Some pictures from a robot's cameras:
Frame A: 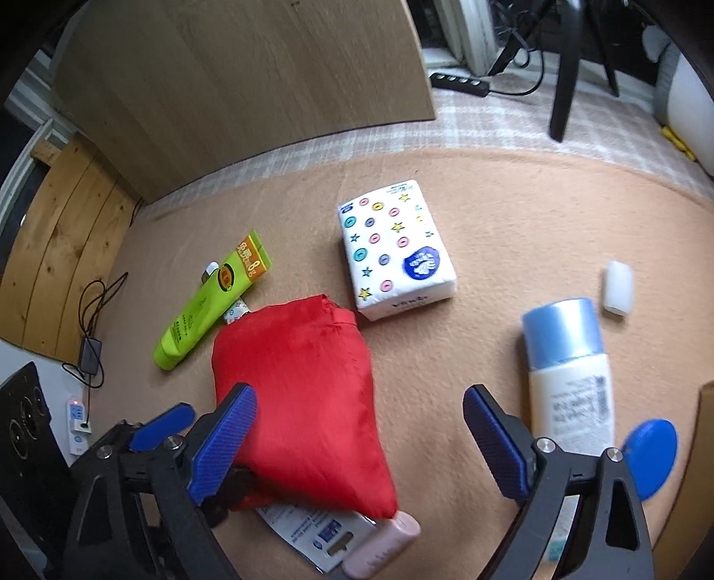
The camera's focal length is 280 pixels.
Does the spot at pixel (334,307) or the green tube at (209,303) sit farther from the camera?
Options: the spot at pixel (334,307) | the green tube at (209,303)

the green tube at (209,303)

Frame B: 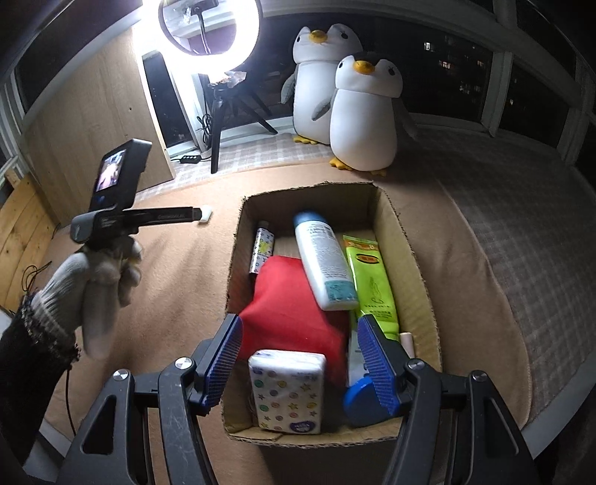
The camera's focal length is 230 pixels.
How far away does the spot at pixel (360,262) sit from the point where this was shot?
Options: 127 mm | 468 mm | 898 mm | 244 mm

244 mm

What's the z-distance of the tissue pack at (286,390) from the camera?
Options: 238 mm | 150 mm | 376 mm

150 mm

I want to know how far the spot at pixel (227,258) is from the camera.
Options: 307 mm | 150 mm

307 mm

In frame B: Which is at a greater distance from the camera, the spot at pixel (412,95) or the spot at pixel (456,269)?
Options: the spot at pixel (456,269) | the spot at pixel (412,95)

the spot at pixel (412,95)

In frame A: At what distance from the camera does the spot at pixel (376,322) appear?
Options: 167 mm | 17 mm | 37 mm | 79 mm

167 mm

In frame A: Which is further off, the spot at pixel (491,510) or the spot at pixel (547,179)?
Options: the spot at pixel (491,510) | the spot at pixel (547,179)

the spot at pixel (547,179)

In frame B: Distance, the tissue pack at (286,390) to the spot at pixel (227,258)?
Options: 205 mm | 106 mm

205 mm

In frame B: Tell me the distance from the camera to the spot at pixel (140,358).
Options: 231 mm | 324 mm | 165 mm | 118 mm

231 mm

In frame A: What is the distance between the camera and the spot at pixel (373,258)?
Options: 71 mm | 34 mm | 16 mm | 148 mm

148 mm

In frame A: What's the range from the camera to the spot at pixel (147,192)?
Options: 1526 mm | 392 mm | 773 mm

392 mm

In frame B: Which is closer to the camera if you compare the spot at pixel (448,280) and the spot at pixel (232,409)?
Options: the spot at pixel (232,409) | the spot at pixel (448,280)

the spot at pixel (232,409)

